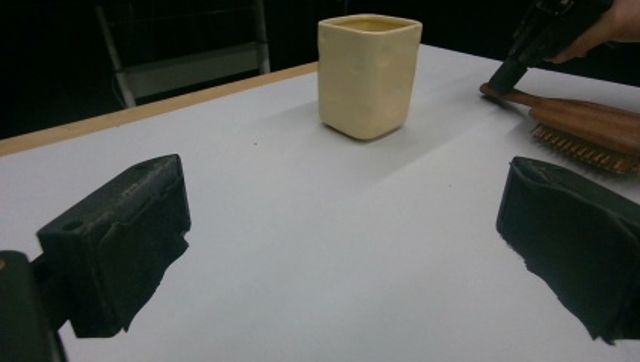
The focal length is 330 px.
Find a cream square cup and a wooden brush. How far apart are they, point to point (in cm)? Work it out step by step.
Cream square cup: pixel (367, 41), depth: about 28.5 cm
Wooden brush: pixel (589, 130), depth: about 30.4 cm
Difference in the image plane: about 22.4 cm
Depth difference = 30.4 - 28.5 = 1.9 cm
Distance = sqrt(difference in the image plane^2 + depth difference^2) = sqrt(22.4^2 + 1.9^2) = 22.5 cm
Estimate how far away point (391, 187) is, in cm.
28.6
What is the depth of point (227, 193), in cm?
27.8
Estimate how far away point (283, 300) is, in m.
0.193
